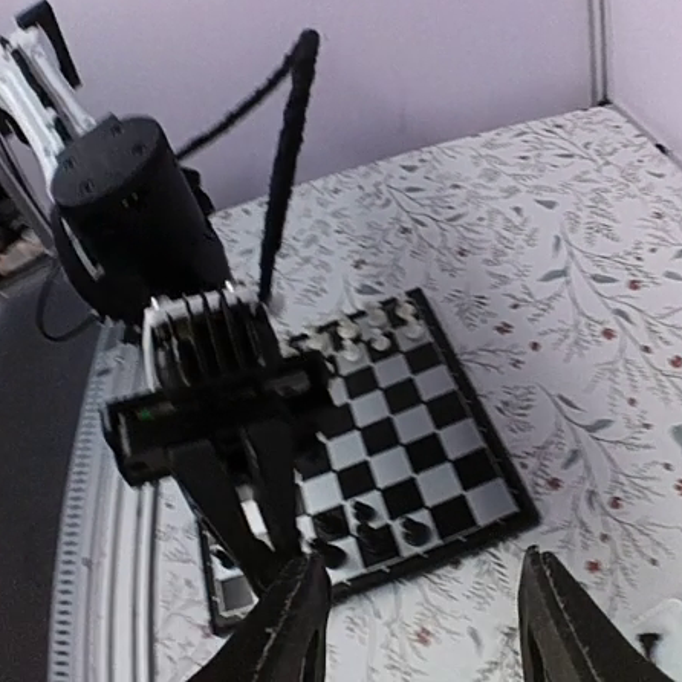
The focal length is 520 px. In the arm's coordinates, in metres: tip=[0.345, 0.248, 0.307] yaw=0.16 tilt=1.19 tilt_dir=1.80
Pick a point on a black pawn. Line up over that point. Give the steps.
Black pawn: pixel (416, 532)
Going straight down, the gripper lands at: (492, 665)
Gap right in the picture ~ -0.050 m
Gap up in the picture ~ 0.106 m
Picture right, in the arm's axes = (cos(yaw), sin(yaw)) = (cos(0.16), sin(0.16)) = (0.987, 0.159)
Picture up, in the arm's axes = (-sin(yaw), cos(yaw)) = (-0.159, 0.987)
Move = gap right * picture right + gap up * picture up = -0.050 * (0.987, 0.159) + 0.106 * (-0.159, 0.987) = (-0.066, 0.097) m
Goal = tip + move = (0.345, 0.248) + (-0.066, 0.097) = (0.279, 0.345) m
Length of the move = sqrt((-0.066)**2 + 0.097**2) = 0.117 m
Lined up before moving (within 0.02 m)? 0.117 >= 0.02, so no
